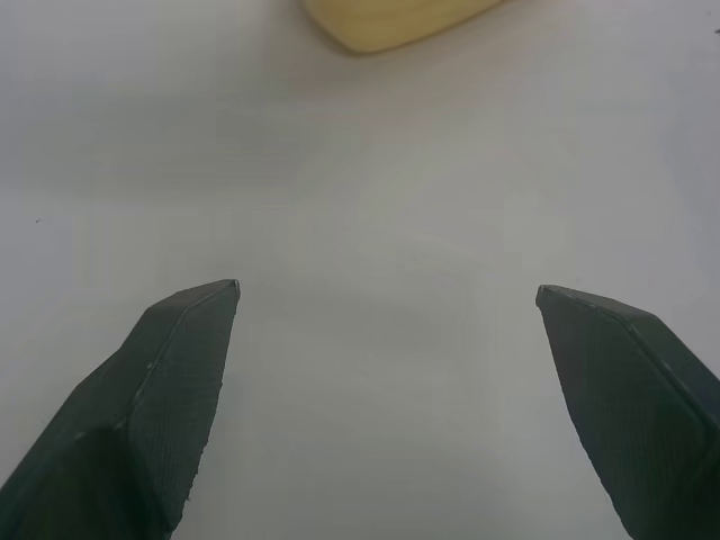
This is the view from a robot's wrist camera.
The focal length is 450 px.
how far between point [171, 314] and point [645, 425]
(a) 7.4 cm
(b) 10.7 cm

(a)

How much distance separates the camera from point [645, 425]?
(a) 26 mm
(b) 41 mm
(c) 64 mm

(c)

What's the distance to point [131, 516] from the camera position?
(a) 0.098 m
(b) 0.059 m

(b)

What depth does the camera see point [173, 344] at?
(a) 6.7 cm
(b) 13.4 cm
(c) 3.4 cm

(a)

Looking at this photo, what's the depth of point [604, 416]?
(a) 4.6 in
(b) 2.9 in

(b)

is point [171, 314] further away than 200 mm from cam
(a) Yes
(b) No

(b)

